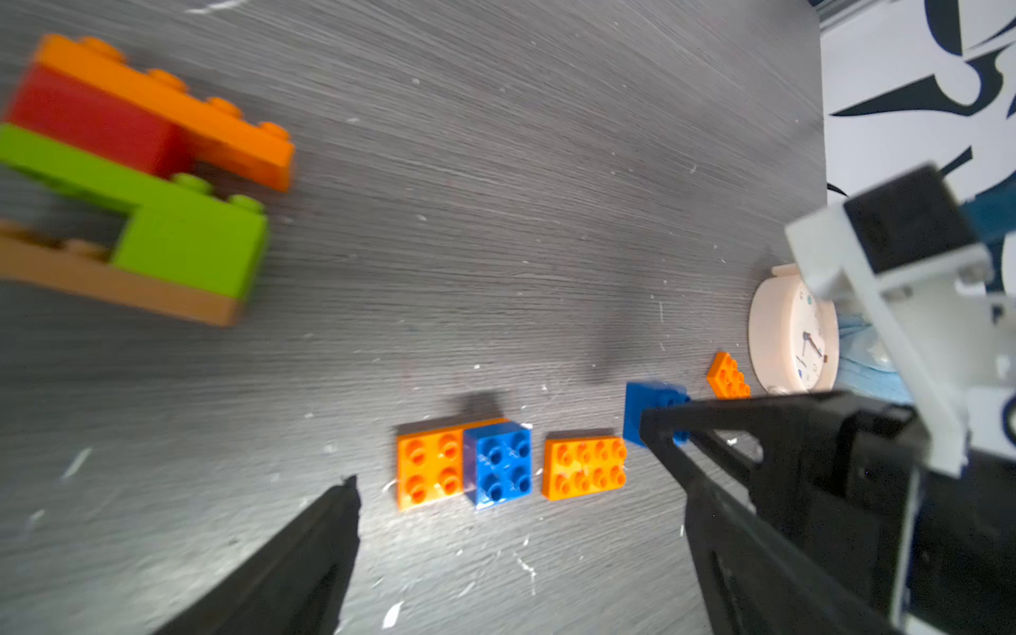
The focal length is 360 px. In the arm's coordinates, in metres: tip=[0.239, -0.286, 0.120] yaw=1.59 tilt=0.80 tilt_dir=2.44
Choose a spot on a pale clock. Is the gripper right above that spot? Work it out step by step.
Pale clock: pixel (792, 330)
Spot straight below the gripper: (407, 435)
Offset right in the image ≈ 0.362 m
Offset up in the image ≈ 0.052 m
Image right, in the arm's axes = (cos(yaw), sin(yaw)) = (cos(1.59), sin(1.59)) = (-0.019, 1.000)
Image up, in the arm's axes = (-sin(yaw), cos(yaw)) = (-1.000, -0.019)
Move = offset right · image right + offset up · image up = 0.362 · (-0.019, 1.000) + 0.052 · (-1.000, -0.019) = (-0.059, 0.361) m
Goal = tip + move = (0.239, -0.286) + (-0.059, 0.361) = (0.180, 0.075) m
Distance to move = √((-0.059)² + 0.361²) = 0.366 m
Lined up (within 0.02 m)? 0.366 ≥ 0.02, so no
